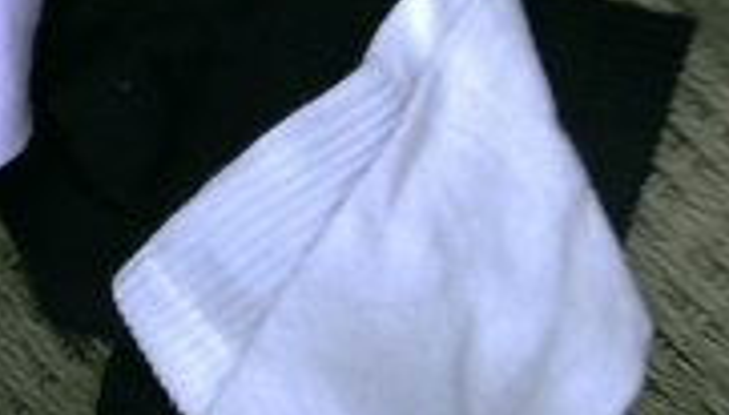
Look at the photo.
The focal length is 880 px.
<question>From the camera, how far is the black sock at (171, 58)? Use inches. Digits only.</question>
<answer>8.3</answer>
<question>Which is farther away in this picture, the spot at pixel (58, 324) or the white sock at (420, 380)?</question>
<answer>spot at pixel (58, 324)</answer>
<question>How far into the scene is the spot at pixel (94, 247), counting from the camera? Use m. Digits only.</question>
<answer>0.212</answer>
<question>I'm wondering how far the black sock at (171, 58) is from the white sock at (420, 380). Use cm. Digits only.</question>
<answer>9.8</answer>
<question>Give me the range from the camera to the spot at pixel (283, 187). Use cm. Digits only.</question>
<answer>18.2</answer>
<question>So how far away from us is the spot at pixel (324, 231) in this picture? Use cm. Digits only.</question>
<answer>17.6</answer>
